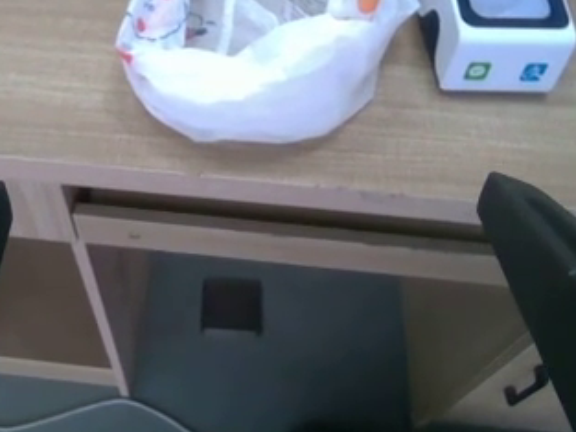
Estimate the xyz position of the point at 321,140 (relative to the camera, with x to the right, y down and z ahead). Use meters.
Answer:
(0.024, -0.058, 0.481)

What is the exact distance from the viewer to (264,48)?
1.394 feet

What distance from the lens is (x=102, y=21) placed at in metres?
0.525

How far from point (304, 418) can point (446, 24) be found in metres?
0.758

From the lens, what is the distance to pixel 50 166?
1.434 feet

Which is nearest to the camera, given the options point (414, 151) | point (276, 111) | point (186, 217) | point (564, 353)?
point (564, 353)

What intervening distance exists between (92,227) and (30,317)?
1.677ft

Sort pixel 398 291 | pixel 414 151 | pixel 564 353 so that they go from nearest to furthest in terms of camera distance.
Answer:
pixel 564 353 < pixel 414 151 < pixel 398 291

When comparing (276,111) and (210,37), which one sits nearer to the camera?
(276,111)

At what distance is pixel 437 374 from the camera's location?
99.9 centimetres

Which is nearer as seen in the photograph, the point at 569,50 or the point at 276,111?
the point at 276,111

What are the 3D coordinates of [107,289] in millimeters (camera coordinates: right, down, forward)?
(-225, 93, 736)

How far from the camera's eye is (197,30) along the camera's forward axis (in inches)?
20.80

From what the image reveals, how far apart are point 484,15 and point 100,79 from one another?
12.05 inches

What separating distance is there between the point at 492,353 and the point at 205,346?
511 millimetres

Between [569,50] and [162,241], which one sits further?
[162,241]

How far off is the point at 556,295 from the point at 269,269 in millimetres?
1126

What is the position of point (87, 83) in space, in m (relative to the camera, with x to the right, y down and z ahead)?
(-0.164, -0.109, 0.481)

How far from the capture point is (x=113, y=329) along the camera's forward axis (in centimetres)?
80.9

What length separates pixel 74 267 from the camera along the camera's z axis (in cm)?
101.3

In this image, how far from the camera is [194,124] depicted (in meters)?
0.439

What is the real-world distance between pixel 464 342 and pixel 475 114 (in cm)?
47.0

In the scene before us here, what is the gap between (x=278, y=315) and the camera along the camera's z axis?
117.2cm
